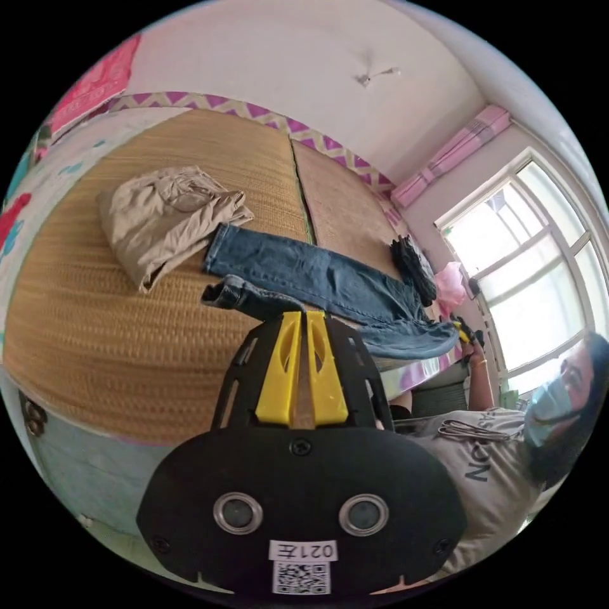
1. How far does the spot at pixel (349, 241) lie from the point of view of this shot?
Roughly 899 millimetres.
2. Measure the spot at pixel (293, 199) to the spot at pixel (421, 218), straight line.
Roughly 1995 millimetres.
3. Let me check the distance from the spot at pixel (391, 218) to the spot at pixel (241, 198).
Roughly 1679 millimetres.
